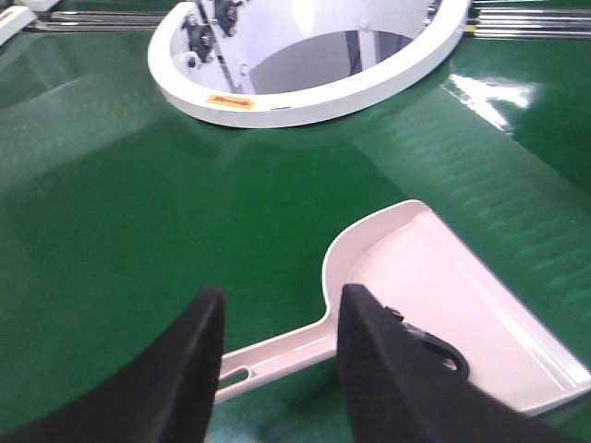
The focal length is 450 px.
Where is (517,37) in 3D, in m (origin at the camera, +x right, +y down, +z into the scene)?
(0.339, -0.241, 0.666)

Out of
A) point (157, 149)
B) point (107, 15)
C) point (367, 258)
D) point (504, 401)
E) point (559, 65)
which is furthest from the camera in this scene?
point (107, 15)

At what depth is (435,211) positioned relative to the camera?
504 mm

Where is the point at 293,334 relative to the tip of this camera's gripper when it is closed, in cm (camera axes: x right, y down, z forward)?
(0.7, 7.5, 24.6)

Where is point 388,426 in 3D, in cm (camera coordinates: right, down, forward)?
(1.8, 3.9, 8.0)

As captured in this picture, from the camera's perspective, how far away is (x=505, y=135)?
55.2 centimetres

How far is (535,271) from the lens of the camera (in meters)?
0.433

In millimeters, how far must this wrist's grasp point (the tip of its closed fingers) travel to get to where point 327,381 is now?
324

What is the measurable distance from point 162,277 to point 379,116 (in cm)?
35.4

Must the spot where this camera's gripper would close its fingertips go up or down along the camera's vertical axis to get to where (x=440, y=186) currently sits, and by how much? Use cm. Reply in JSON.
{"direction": "up", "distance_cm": 4.9}

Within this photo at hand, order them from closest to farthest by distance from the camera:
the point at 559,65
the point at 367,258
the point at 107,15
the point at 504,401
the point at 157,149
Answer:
the point at 504,401 < the point at 367,258 < the point at 559,65 < the point at 157,149 < the point at 107,15

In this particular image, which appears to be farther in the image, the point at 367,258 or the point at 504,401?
the point at 367,258

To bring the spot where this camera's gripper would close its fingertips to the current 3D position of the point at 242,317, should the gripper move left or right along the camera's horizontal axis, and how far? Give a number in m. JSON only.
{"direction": "left", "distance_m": 0.043}

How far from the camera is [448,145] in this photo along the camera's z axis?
1.852 ft

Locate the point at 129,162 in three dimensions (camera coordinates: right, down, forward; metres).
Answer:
(-0.233, -0.061, 0.694)

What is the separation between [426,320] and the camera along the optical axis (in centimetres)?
42.8

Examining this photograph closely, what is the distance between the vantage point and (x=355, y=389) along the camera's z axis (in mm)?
108

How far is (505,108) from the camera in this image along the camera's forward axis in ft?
1.903

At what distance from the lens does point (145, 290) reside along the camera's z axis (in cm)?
52.5

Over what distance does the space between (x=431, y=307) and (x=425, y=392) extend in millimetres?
389

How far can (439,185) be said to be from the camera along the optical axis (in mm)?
527

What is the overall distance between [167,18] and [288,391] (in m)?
0.764

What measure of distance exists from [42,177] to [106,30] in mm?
464

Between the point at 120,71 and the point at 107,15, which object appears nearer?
the point at 120,71

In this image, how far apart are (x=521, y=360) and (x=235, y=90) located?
2.850ft

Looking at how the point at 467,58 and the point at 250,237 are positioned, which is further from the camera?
the point at 467,58

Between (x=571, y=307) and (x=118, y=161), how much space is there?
0.609m
